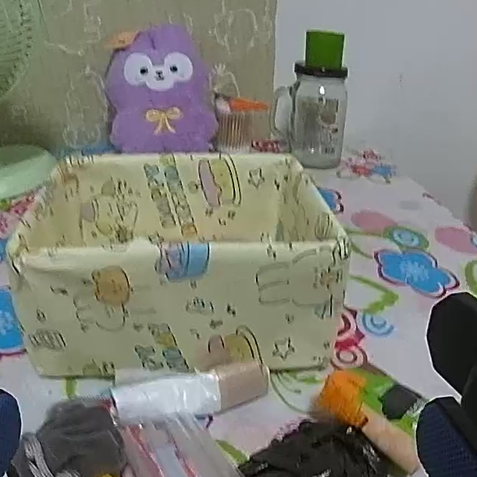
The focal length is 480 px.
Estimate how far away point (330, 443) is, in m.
0.23
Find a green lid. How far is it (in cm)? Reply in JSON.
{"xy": [325, 50], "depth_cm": 56.6}
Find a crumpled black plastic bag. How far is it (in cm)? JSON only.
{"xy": [315, 468], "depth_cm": 20.5}
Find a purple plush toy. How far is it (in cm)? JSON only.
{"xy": [161, 88], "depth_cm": 58.3}
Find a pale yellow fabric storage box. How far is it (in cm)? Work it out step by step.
Position in the image: (178, 287)
Opposite edges: (8, 267), (348, 264)
Apparent size = sqrt((348 - 8)^2 + (267 - 264)^2) = 340 px
Real size: about 18.8 cm
Depth = focal length * real size / apparent size = 480 * 18.8 / 340 = 26.5 cm
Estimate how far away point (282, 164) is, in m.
0.39
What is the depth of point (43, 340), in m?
0.27
